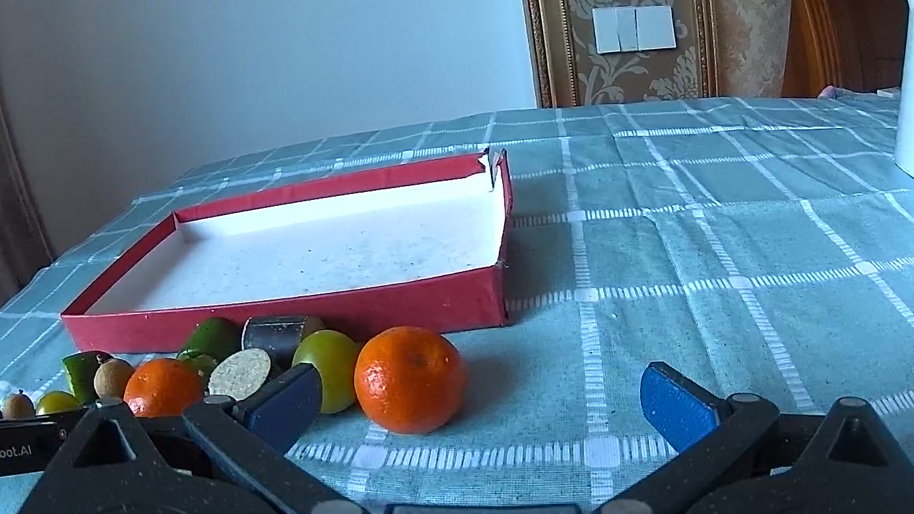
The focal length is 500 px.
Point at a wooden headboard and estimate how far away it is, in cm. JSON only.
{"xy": [848, 20], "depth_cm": 84.3}
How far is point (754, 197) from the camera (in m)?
0.340
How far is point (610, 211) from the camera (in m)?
0.352
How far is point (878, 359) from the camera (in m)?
0.171
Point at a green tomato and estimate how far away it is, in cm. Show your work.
Pixel: (331, 353)
Edges: (313, 332), (353, 402)
Span in the image = √((353 - 313)² + (402 - 332)²) = 81 px
True span ≈ 3.4 cm
Depth = focal length · true span / span in the image = 500 · 3.4 / 81 = 21.0 cm
